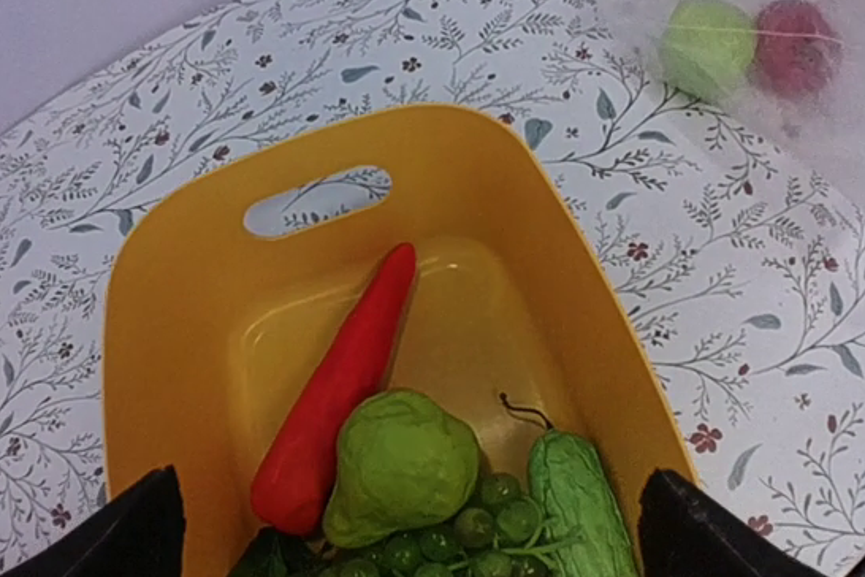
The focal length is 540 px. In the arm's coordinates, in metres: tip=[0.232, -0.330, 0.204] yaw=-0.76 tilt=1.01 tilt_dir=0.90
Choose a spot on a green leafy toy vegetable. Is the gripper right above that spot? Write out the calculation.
Green leafy toy vegetable: pixel (406, 454)
Where the gripper would land: (458, 522)
Error right in the picture ≈ -0.020 m
Error up in the picture ≈ 0.030 m
Picture right, in the arm's axes = (cos(yaw), sin(yaw)) = (cos(-0.76), sin(-0.76)) = (0.725, -0.689)
Picture up, in the arm's axes = (-sin(yaw), cos(yaw)) = (0.689, 0.725)
Move = error right × picture right + error up × picture up = -0.020 × (0.725, -0.689) + 0.030 × (0.689, 0.725) = (0.006, 0.036) m
Target = tip + move = (0.232, -0.330) + (0.006, 0.036) = (0.238, -0.294) m
Distance to move = √(0.006² + 0.036²) = 0.036 m
Lined up (within 0.02 m)? 0.036 ≥ 0.02, so no
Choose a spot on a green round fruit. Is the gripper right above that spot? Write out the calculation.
Green round fruit: pixel (708, 42)
Where the gripper would land: (458, 522)
Error right in the picture ≈ 0.200 m
Error up in the picture ≈ 0.290 m
Picture right, in the arm's axes = (cos(yaw), sin(yaw)) = (cos(-0.76), sin(-0.76)) = (0.725, -0.689)
Picture up, in the arm's axes = (-sin(yaw), cos(yaw)) = (0.689, 0.725)
Move = error right × picture right + error up × picture up = 0.200 × (0.725, -0.689) + 0.290 × (0.689, 0.725) = (0.345, 0.072) m
Target = tip + move = (0.232, -0.330) + (0.345, 0.072) = (0.577, -0.258) m
Distance to move = √(0.345² + 0.072²) = 0.352 m
Lined up (within 0.02 m)? 0.352 ≥ 0.02, so no
